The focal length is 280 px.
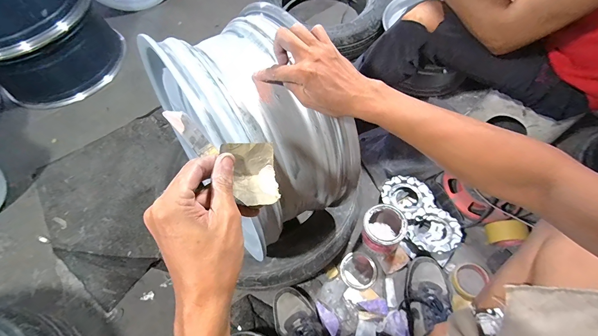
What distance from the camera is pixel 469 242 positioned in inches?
30.65

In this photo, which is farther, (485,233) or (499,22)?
(485,233)

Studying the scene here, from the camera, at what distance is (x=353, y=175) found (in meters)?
0.506

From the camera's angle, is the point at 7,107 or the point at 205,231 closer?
the point at 205,231

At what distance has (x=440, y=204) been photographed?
806mm

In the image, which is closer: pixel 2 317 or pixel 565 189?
pixel 565 189

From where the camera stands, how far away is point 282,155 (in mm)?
430

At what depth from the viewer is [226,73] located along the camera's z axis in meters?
0.417

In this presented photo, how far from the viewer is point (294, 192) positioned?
47.0 centimetres

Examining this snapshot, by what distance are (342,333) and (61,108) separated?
1.298 metres

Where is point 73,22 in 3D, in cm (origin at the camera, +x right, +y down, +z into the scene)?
(-82.3, -53.3, 101.5)

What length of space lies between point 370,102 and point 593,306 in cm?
41.0

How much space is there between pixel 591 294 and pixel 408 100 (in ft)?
1.207

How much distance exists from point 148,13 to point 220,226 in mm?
1476

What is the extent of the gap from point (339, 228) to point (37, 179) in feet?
3.315

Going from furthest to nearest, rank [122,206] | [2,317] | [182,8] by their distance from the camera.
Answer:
[182,8]
[122,206]
[2,317]

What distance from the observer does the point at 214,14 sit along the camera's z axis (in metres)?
1.300

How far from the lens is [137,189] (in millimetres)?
883

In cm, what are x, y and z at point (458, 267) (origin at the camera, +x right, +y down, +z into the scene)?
(42.8, 26.8, 74.5)

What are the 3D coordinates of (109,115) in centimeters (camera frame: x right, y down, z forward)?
(-71.5, -19.8, 104.9)

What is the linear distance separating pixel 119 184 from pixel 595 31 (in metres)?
1.238

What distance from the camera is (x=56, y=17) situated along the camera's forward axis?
970 millimetres

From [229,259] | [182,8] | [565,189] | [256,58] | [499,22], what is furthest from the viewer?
[182,8]
